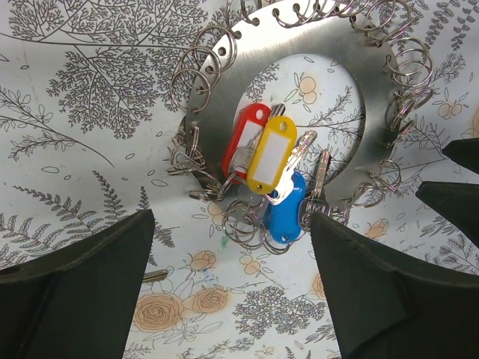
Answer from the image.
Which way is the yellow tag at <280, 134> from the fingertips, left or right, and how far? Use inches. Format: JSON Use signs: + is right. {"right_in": 1.1}
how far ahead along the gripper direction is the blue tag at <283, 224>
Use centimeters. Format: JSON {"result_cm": 1.9}
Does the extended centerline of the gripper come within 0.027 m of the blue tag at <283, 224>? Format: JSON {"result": false}
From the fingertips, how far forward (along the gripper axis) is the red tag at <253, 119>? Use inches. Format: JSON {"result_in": 2.2}
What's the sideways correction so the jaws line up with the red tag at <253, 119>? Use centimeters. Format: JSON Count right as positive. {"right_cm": 1.2}
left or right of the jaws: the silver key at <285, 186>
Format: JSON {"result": "right"}
